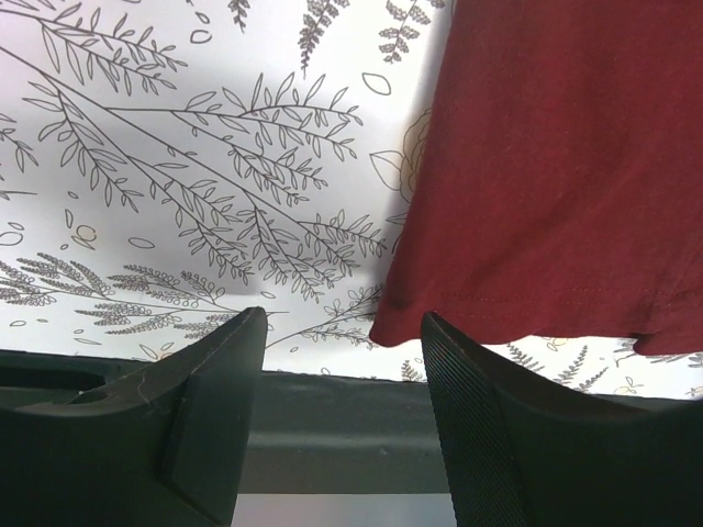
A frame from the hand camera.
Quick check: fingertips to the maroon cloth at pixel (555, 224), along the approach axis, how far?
~0.028 m
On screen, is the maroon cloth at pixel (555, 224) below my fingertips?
no
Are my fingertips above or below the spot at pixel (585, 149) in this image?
below
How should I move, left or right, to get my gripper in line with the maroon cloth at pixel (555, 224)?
right
